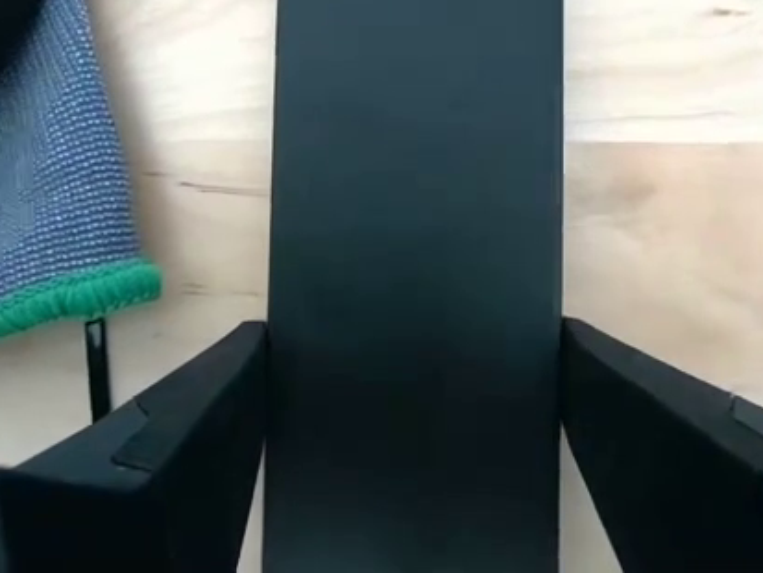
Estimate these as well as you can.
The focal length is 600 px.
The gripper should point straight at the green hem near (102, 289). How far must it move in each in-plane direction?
left by 5.3 centimetres, up by 1.5 centimetres
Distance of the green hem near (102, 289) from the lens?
9.8 centimetres
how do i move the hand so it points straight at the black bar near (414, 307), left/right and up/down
left by 0.1 centimetres, up by 1.1 centimetres
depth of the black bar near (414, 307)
10.1 centimetres
